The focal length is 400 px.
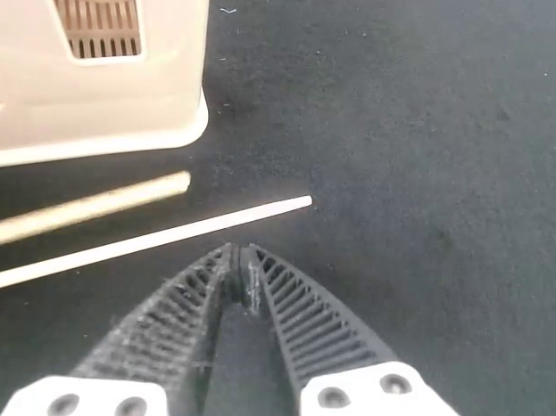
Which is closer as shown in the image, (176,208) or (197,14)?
(197,14)

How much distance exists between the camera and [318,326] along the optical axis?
9.6cm

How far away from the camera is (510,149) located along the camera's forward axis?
227mm

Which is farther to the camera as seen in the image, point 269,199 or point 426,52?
point 426,52

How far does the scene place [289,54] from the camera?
22.5 centimetres

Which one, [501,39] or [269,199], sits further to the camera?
[501,39]

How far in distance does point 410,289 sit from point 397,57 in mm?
137

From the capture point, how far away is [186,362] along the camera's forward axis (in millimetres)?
85

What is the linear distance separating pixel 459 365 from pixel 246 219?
11.0 centimetres

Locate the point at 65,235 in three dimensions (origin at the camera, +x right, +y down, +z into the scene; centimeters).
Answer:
(-8.6, 1.1, 16.5)

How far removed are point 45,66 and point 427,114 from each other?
7.28 inches

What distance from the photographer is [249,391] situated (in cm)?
15.5

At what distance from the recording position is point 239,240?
17.6 cm

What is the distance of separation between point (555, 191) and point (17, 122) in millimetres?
260

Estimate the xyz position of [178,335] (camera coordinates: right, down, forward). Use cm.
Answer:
(-2.2, 2.9, 9.2)

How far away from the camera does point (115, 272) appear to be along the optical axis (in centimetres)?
16.3

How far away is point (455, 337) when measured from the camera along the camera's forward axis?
0.179 m

